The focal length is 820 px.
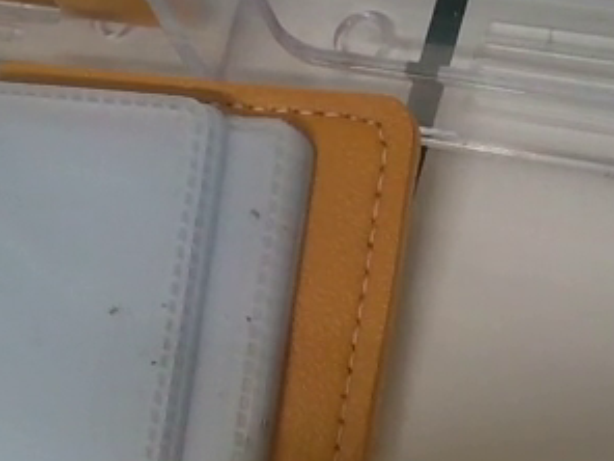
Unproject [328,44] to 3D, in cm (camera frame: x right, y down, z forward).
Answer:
(0.3, -2.4, 10.8)

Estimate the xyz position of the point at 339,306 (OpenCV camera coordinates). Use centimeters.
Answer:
(0.4, 0.9, 9.3)

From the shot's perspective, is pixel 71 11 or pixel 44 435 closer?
pixel 44 435

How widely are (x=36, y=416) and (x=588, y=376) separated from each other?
0.064m

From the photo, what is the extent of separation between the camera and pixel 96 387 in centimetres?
9.4

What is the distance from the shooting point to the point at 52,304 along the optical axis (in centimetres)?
9.7

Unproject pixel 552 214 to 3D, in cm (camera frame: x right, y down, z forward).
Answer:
(2.9, -0.2, 9.6)

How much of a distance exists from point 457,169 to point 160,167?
0.117 feet

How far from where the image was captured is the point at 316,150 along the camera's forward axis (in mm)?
98

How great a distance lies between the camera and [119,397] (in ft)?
0.305

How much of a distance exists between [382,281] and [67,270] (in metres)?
0.037

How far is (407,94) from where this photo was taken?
10.4 centimetres

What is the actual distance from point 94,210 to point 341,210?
0.029 meters

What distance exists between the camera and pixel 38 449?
94mm

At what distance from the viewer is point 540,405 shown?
0.092m

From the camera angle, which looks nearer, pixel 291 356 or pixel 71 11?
pixel 291 356

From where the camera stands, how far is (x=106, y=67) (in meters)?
0.116

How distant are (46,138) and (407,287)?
0.048 metres

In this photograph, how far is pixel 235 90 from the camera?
105 mm

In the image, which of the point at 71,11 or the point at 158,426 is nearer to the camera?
the point at 158,426
